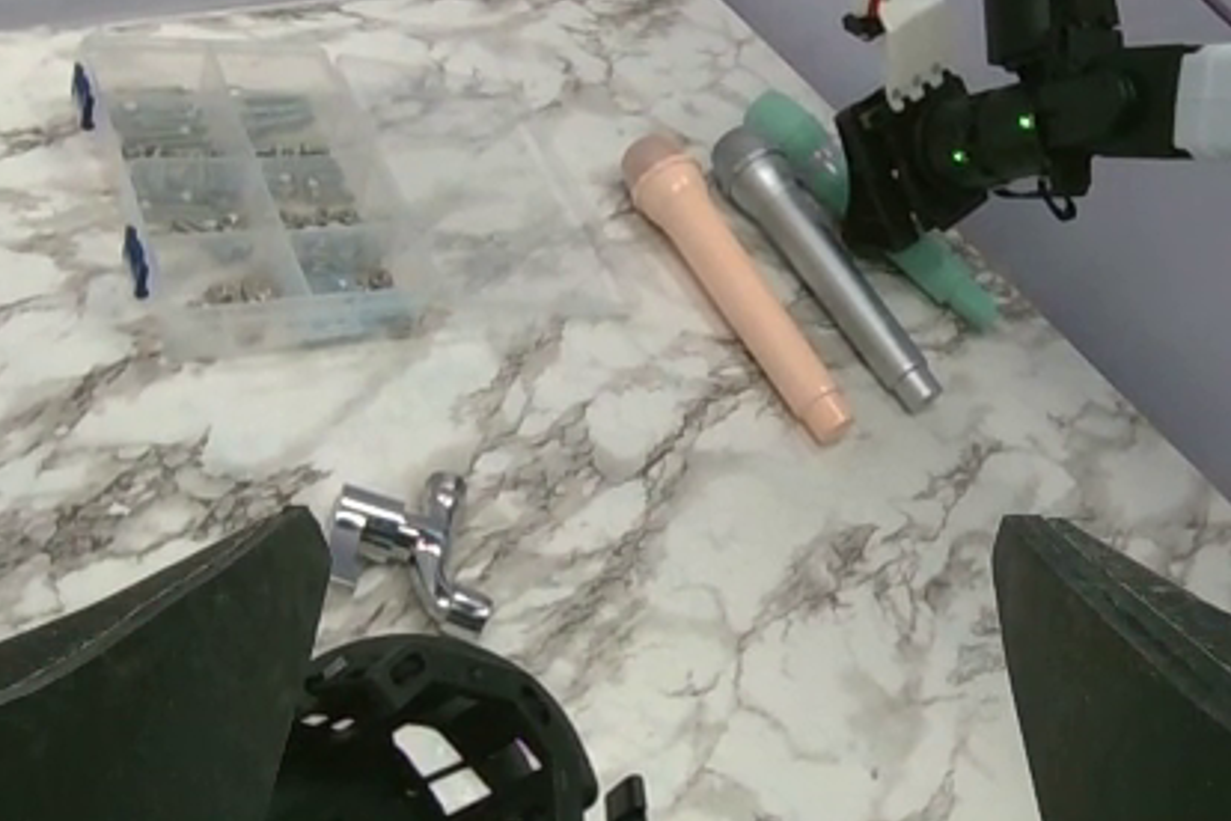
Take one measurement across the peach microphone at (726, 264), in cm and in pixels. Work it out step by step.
Actual size ≈ 23.1 cm
Edge pixels: (635, 143), (849, 425)
Size in pixels = √((849 - 635)² + (425 - 143)²) = 354 px
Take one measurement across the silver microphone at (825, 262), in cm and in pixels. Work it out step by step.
Actual size ≈ 22.7 cm
Edge pixels: (724, 141), (935, 394)
Size in pixels = √((935 - 724)² + (394 - 141)²) = 329 px
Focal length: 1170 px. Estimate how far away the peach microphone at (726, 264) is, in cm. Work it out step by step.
Depth = focal length · actual size / size in pixels = 1170 · 23.1 / 354 = 76.3 cm
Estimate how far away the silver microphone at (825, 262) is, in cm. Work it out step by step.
Depth = focal length · actual size / size in pixels = 1170 · 22.7 / 329 = 80.7 cm
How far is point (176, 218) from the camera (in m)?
0.557
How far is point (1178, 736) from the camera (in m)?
0.093
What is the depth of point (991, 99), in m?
0.682
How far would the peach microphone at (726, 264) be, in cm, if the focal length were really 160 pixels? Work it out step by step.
Depth = focal length · actual size / size in pixels = 160 · 23.1 / 354 = 10.4 cm
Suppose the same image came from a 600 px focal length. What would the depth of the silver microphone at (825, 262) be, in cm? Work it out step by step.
Depth = focal length · actual size / size in pixels = 600 · 22.7 / 329 = 41.4 cm
